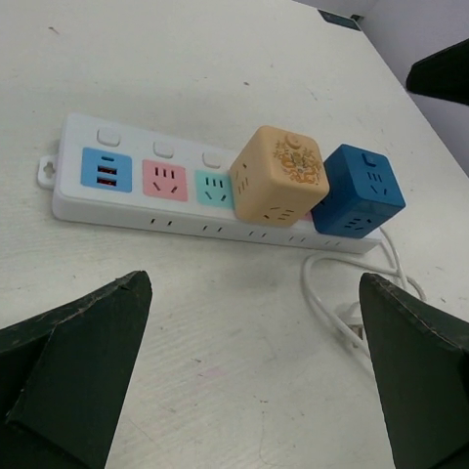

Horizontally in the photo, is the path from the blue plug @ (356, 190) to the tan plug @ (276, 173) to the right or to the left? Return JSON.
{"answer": "left"}
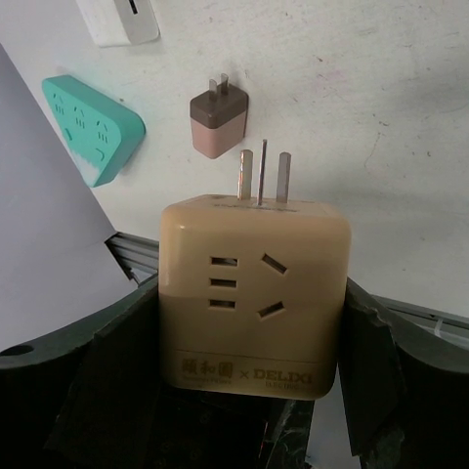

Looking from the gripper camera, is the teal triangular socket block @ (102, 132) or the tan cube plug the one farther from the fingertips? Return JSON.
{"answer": "teal triangular socket block"}
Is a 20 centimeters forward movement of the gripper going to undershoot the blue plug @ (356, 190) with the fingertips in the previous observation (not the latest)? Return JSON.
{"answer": false}
